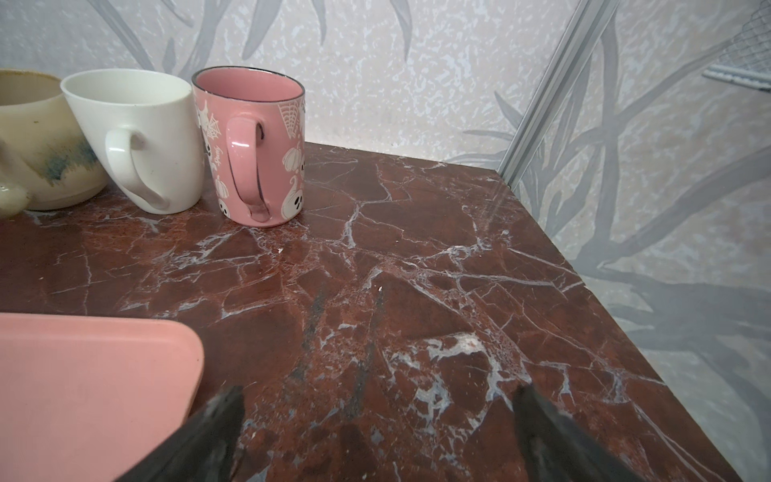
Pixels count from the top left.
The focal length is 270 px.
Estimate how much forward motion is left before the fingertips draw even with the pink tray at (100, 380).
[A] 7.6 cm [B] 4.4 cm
[B] 4.4 cm
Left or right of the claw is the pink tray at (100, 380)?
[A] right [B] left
[B] left
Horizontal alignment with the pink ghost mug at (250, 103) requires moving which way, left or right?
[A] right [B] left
[B] left
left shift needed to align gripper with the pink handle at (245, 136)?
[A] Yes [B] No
[A] Yes
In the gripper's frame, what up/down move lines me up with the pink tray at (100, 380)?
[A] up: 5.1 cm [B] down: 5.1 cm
[B] down: 5.1 cm
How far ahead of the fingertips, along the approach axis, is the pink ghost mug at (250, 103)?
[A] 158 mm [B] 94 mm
[A] 158 mm
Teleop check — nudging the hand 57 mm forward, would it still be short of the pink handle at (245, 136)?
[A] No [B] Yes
[B] Yes
